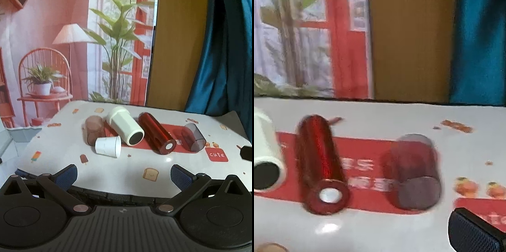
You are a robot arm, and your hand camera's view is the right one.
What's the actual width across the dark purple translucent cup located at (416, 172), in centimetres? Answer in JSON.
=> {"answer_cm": 6.2}
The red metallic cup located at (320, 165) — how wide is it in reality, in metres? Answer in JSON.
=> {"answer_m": 0.066}
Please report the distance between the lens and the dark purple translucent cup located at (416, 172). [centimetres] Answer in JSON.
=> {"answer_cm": 43.0}
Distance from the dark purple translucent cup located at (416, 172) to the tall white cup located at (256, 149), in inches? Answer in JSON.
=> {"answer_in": 9.0}
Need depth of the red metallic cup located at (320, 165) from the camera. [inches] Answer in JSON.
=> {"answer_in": 18.5}
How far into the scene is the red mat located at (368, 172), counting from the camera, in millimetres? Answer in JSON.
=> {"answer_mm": 535}
